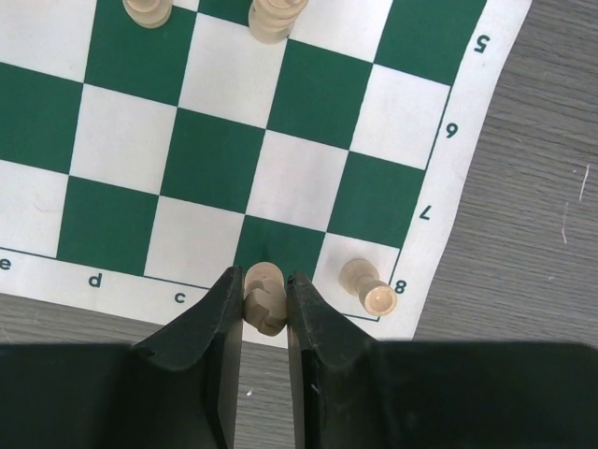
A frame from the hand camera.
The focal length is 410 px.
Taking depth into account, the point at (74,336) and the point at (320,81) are 0.155 m apart.
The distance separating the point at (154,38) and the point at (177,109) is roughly 0.028 m.
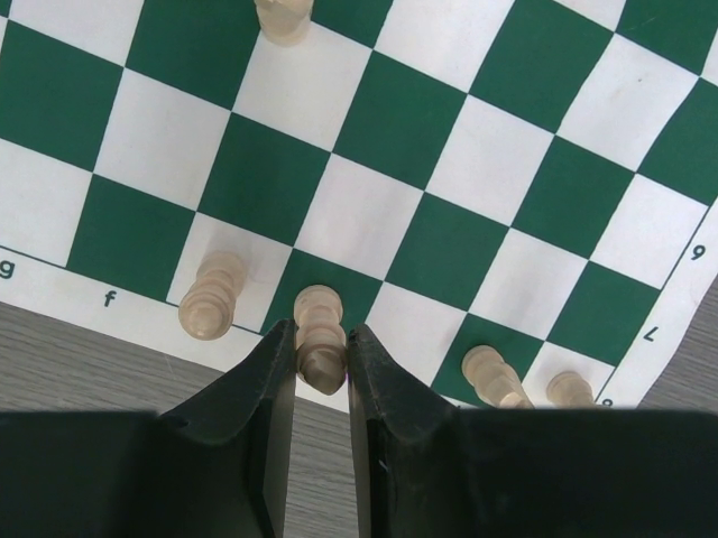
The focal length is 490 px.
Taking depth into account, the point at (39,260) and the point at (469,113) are 0.162 m apart.
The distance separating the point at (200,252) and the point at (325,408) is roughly 0.082 m.
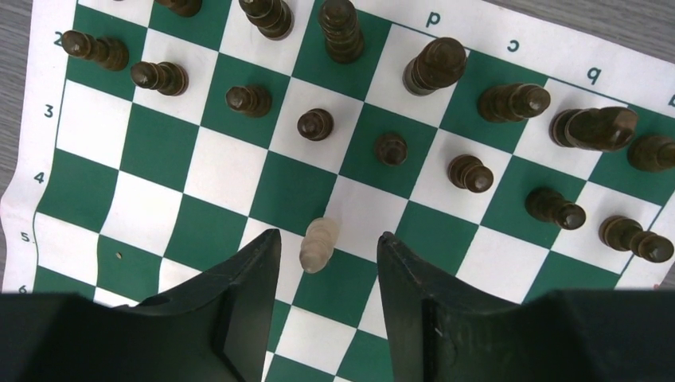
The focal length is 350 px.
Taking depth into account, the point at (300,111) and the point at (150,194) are 0.092 m apart.
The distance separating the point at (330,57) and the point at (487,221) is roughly 0.108 m.
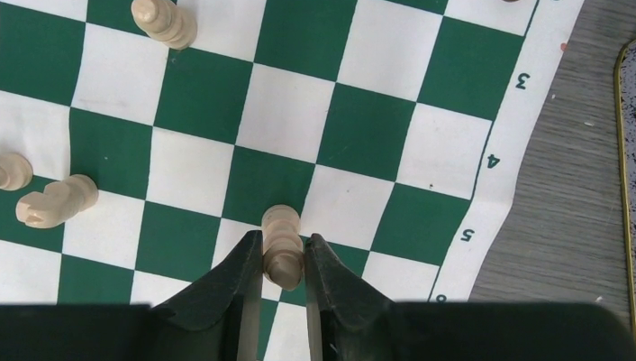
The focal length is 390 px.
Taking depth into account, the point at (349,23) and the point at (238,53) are 0.049 m apart.
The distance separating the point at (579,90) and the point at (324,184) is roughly 0.121 m.
